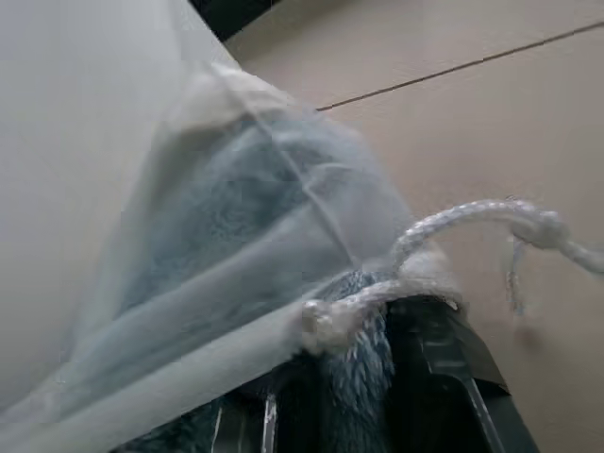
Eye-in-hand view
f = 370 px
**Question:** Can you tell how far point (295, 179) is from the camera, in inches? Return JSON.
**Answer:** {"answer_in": 3}

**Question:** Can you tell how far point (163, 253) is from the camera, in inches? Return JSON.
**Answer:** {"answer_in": 4}

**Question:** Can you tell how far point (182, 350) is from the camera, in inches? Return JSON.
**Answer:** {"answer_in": 3}

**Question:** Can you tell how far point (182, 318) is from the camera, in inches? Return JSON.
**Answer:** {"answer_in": 3}

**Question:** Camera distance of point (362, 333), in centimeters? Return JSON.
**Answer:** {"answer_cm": 6}

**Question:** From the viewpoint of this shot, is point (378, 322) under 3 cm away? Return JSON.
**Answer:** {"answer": false}

